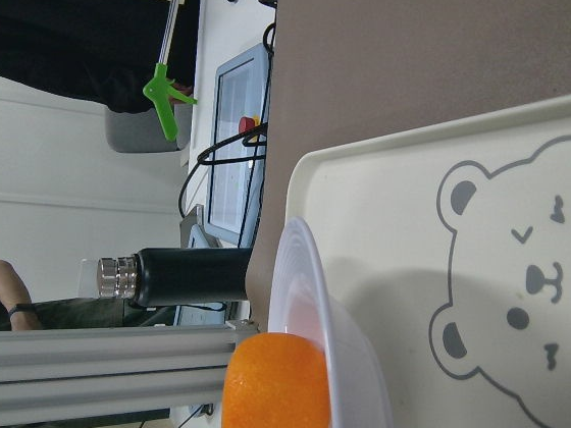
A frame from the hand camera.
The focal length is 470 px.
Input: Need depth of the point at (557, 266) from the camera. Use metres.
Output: The point at (557, 266) sits about 0.174 metres away.
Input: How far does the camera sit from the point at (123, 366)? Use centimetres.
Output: 38.8 centimetres from the camera.
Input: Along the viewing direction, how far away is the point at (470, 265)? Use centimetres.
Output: Depth: 20.9 centimetres.
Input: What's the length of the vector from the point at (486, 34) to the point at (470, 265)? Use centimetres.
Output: Around 10.9 centimetres.
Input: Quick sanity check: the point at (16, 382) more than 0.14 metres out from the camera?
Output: Yes.
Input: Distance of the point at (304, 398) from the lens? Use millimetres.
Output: The point at (304, 398) sits about 187 millimetres away.
